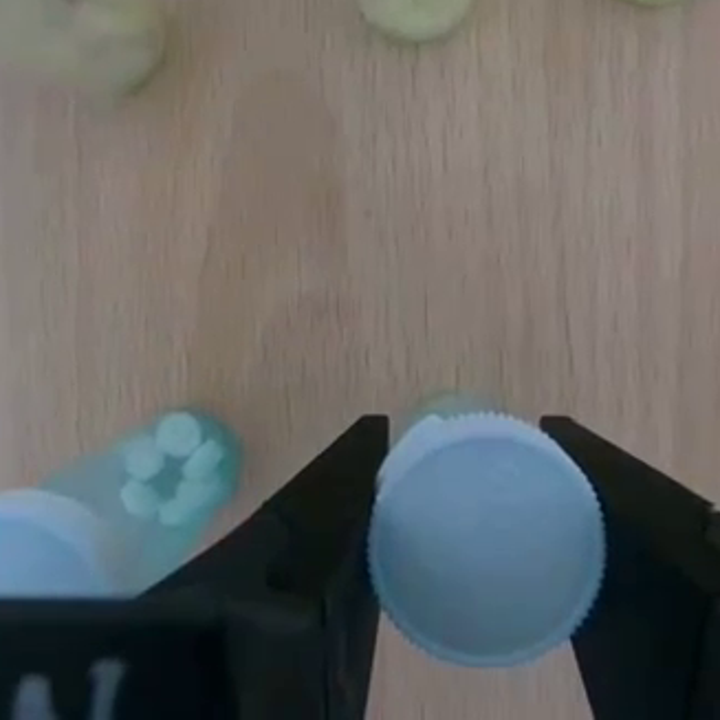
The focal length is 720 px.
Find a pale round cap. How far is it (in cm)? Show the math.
Location: (487, 518)
Opposite edges: (486, 415), (486, 666)
Size in pixels = 666 − 415 = 251 px
Actual size ≈ 2.7 cm
Distance = focal length × actual size / size in pixels = 720 × 2.7 / 251 = 7.7 cm
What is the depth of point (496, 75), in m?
0.133
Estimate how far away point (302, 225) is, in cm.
13.6
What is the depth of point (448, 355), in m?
0.138
